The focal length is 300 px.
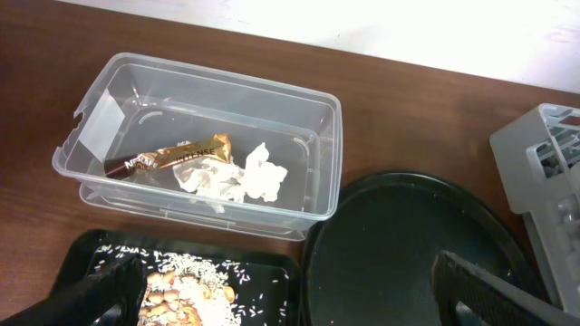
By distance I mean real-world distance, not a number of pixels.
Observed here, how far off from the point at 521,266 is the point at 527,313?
1.666 feet

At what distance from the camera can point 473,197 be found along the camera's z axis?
47.7 centimetres

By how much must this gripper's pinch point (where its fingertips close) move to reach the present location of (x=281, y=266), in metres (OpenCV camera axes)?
(-0.011, 0.105, 0.300)

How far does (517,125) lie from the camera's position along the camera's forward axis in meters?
0.521

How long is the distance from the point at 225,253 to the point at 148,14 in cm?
49.2

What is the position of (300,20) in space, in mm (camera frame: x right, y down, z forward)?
(19, -279, 570)

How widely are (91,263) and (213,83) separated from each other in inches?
11.10

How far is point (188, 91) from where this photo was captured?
1.467ft

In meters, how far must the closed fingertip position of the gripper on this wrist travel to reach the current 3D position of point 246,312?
0.313

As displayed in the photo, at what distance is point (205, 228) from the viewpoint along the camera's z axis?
405mm

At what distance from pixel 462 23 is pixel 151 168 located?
606 millimetres

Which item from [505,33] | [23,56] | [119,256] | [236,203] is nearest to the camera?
[236,203]

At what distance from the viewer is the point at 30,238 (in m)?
0.364

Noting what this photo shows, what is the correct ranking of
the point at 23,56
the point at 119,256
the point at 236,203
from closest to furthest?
the point at 236,203, the point at 119,256, the point at 23,56

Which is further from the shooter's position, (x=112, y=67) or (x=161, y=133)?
(x=161, y=133)

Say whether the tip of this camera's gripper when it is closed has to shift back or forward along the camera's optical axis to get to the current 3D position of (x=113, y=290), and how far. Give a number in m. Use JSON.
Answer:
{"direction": "back", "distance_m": 0.017}

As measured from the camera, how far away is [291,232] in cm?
41.4

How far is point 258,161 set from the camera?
1.335 feet

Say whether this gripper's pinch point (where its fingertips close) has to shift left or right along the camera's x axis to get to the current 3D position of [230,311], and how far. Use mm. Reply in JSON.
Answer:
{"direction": "left", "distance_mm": 73}

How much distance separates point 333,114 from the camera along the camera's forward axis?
0.411m

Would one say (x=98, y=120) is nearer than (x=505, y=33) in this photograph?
Yes

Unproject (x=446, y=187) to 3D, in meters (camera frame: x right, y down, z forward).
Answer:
(0.256, 0.040, 0.482)

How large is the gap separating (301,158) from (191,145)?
0.560 feet

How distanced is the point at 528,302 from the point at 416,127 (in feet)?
1.776

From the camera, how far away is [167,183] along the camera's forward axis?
0.409 meters

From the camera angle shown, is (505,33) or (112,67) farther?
(505,33)

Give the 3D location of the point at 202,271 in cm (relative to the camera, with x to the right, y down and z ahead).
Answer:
(-11.3, 13.8, 37.7)
